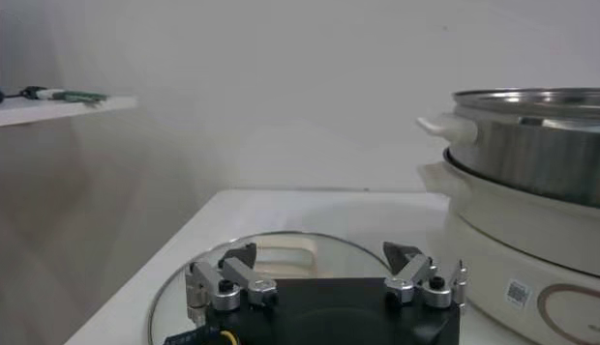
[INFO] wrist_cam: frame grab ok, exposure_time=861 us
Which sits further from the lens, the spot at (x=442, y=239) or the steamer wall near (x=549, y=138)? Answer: the spot at (x=442, y=239)
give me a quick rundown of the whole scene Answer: A gripper with metal linkages is at the bottom of the frame, over a white surface with a clear round lid on it. A cream-coloured cooker with a steel section on top stands on the right. Plain pale walls are behind, and a white shelf with a few small items is on the left.
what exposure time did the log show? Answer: 861 us
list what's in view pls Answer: A gripper, a clear round lid, a cream and steel stacked cooker, a white tabletop, a white shelf with small items, and pale walls.
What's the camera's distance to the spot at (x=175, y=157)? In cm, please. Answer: 70.9 centimetres
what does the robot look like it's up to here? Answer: It looks like the gripper is working around a cooker and its lids, though the exact task isn't clear.
